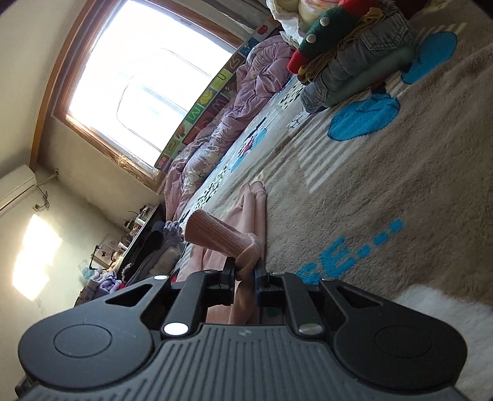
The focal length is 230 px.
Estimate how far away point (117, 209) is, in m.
2.305
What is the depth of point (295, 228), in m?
0.214
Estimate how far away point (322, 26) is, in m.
0.214
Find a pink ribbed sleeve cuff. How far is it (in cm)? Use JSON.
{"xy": [213, 234], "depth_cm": 12.1}
